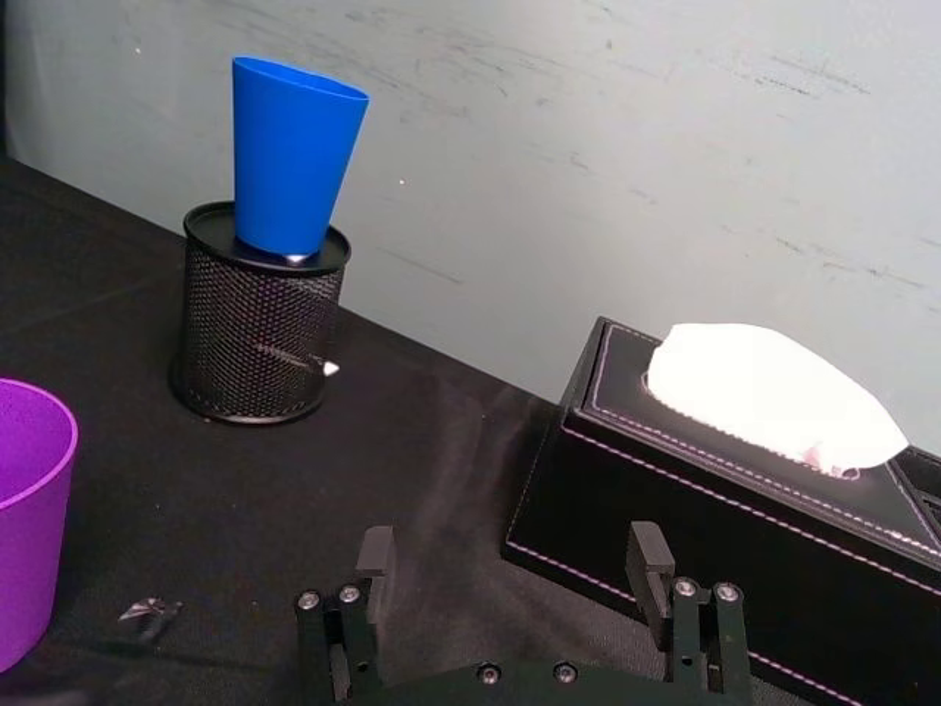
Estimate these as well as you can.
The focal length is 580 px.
the blue cup at column 299, row 118 breadth (m) = 0.051
the blue cup at column 299, row 118 major axis length (m) = 0.093
camera-to-blue cup at column 299, row 118 distance (m) = 0.252
